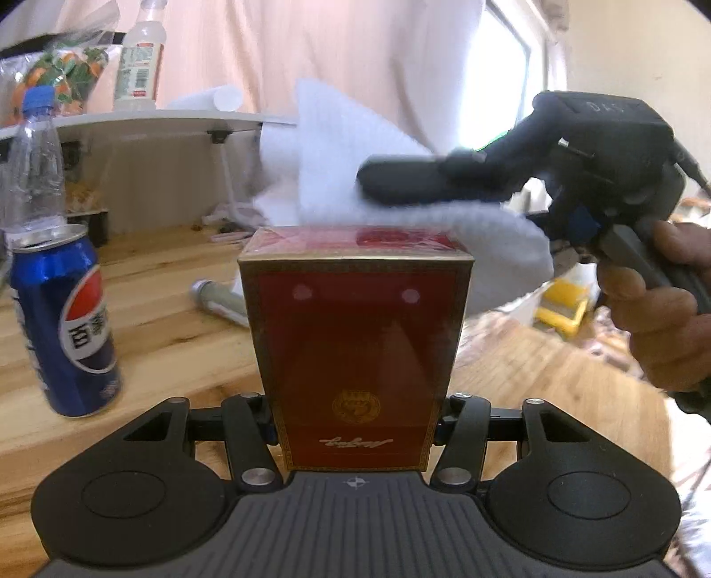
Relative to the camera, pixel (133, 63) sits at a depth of 25.4 cm.
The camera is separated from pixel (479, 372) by 27.9 cm.
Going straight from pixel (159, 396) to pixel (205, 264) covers 27.5 cm.
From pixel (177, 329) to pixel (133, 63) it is 33.3 cm.
